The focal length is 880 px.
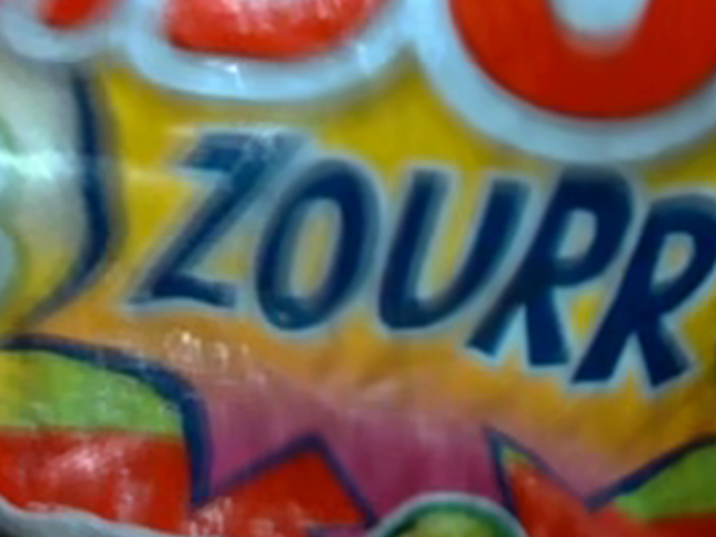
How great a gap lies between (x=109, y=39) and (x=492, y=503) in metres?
0.043

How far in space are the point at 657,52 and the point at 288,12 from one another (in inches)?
0.98

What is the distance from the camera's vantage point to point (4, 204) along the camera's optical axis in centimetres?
6.1

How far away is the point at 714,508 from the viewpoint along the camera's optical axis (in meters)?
0.070

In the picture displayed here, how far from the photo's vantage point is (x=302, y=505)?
6.6 cm

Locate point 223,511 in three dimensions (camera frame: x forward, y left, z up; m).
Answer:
(0.067, 0.010, -0.018)

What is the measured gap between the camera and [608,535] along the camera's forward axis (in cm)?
6.9

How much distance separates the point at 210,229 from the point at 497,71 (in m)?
0.022

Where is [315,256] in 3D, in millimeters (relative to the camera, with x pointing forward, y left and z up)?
(60, 3, 1)

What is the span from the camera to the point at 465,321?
0.062 metres

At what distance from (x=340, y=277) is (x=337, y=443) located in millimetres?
12

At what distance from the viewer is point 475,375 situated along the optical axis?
0.206ft

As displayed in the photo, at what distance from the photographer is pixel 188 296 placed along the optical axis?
62mm

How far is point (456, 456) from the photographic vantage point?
0.213ft

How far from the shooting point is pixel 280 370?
0.063 m

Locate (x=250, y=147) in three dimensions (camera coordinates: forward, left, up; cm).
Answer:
(5.9, 0.7, 0.8)
